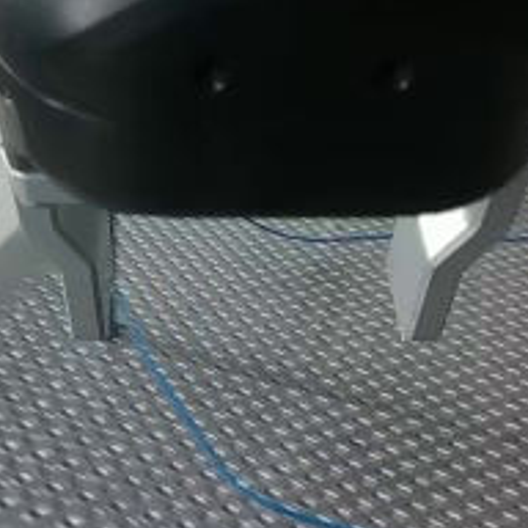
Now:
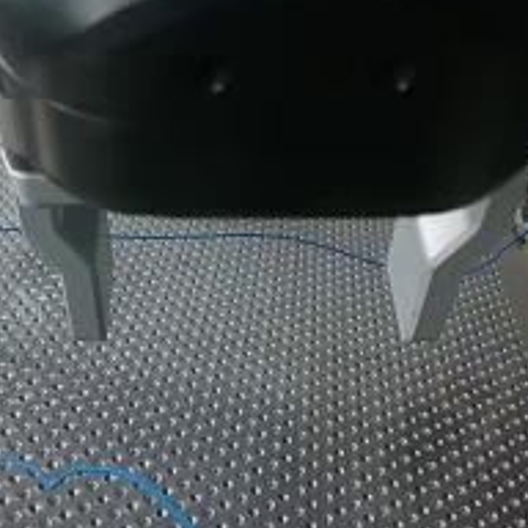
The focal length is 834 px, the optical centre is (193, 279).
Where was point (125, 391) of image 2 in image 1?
[508, 444]
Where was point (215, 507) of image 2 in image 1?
out of view
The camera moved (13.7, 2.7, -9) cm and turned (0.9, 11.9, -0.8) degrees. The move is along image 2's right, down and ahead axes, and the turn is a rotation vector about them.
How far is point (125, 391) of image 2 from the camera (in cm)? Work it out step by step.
Match in image 1: (508, 444)
Lens distortion: small
Corrected for the turn = (508, 444) rotated by (-0.9, -11.9, 0.8) degrees = (320, 452)
Parallax in x = 320 − 125 = 195 px
Pixels from centre = 320 − 193 = 127 px
Depth = (focal length × move right − pixels from centre × move ahead) / parallax = (834 × 13.7 − 127 × (-9)) / 195 = (11425.8 − (-1143)) / 195 = 12568.8 / 195 = 64.5 cm
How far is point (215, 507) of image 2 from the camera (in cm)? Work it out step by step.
Match in image 1: out of view, so can't triangulate
Depth by eye ≈ 56.2 cm
